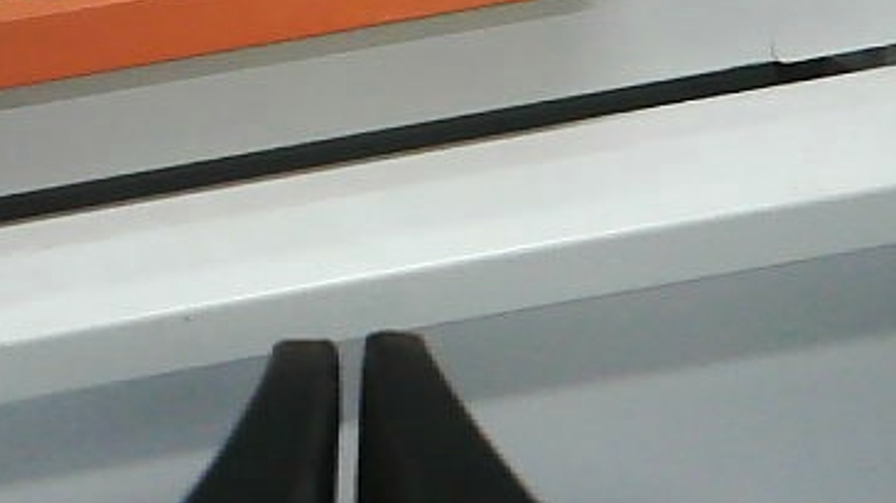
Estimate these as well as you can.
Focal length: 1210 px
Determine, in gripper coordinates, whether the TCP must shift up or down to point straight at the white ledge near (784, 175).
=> Down.
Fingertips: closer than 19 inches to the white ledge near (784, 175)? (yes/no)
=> Yes.
